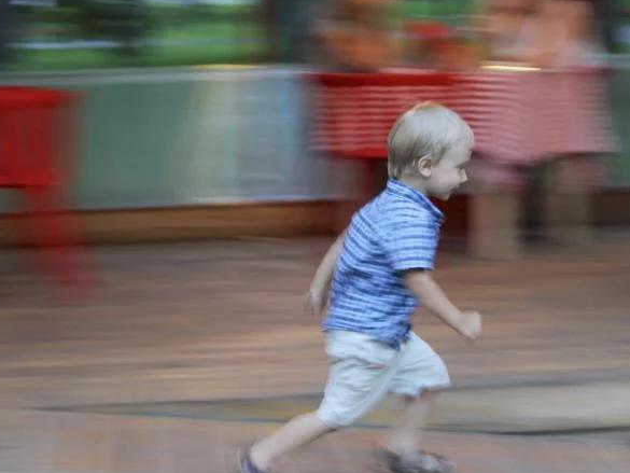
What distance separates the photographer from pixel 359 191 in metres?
9.00

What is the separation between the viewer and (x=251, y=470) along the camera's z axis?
4.68 meters

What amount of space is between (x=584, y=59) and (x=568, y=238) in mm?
948

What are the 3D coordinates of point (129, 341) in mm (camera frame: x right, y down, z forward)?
(-693, 391, 6980)

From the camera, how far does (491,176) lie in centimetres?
854

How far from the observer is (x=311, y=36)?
9772 mm

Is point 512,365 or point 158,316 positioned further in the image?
point 158,316

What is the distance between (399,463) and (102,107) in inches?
198

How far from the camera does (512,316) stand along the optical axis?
7239 mm

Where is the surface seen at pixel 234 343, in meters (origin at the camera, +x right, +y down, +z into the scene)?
(-0.30, 0.39, 6.87)

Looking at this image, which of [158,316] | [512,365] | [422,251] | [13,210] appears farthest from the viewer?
[13,210]

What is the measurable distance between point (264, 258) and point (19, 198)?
1.27 meters

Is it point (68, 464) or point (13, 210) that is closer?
point (68, 464)

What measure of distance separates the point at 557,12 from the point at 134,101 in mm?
2294

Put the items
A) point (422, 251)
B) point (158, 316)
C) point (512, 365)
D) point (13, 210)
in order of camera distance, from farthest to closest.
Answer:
point (13, 210), point (158, 316), point (512, 365), point (422, 251)

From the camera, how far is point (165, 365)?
6.50 meters

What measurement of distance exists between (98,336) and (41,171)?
1184 mm

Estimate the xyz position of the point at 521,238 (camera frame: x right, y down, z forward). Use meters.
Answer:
(1.03, 0.01, 9.21)

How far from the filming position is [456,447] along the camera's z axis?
5.48 m

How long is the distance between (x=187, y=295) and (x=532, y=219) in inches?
85.8

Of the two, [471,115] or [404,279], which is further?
[471,115]

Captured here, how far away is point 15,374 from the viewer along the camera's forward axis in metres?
6.46

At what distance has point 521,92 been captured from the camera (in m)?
8.57
